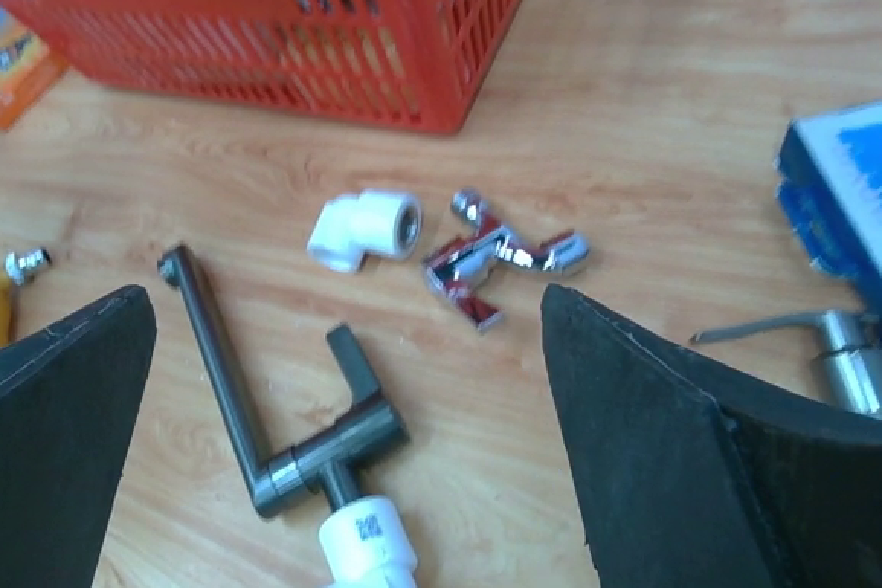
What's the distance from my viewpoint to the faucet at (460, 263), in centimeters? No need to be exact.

Around 36 cm.

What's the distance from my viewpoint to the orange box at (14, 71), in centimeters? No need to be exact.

Around 65 cm.

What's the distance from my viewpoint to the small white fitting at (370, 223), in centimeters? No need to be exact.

Around 38 cm.

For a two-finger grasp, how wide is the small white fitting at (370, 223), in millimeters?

Around 36 mm.

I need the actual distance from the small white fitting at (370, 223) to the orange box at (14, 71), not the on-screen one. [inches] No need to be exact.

Around 18 in.

